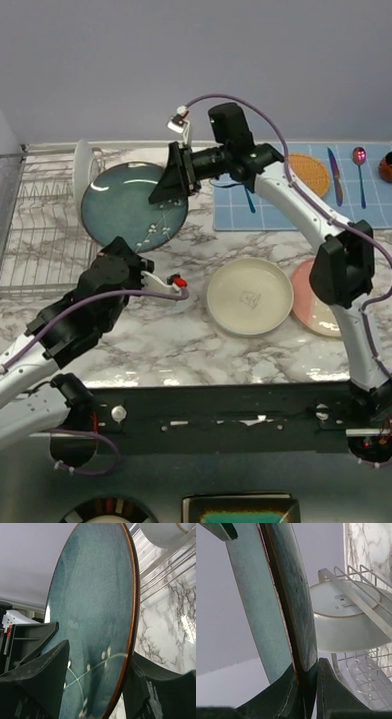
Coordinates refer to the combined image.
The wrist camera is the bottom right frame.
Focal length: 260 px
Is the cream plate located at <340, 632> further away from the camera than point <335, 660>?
no
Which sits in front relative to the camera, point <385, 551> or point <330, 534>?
point <385, 551>
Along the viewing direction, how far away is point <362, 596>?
approximately 39.8 cm
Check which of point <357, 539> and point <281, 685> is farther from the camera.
point <357, 539>
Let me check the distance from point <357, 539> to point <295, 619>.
approximately 52.6 cm
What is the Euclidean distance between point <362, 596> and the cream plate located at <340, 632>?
approximately 8.5 cm
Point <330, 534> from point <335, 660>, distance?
approximately 32.6 cm
